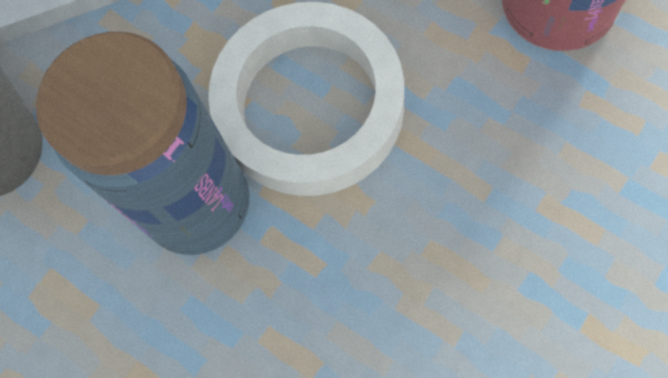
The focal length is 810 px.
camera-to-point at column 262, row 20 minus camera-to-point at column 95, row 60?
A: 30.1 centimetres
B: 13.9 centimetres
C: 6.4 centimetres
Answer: B: 13.9 centimetres
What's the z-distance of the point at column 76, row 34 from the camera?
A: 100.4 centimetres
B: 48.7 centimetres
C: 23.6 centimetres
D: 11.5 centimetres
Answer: B: 48.7 centimetres
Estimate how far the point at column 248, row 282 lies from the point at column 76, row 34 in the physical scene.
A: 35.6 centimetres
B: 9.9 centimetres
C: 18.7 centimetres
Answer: C: 18.7 centimetres
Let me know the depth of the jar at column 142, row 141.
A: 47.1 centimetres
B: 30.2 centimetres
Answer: B: 30.2 centimetres
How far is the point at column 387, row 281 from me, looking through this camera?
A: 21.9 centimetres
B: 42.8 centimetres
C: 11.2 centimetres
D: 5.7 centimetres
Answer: B: 42.8 centimetres
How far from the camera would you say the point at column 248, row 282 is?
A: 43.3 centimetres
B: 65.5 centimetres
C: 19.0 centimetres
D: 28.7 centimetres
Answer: A: 43.3 centimetres
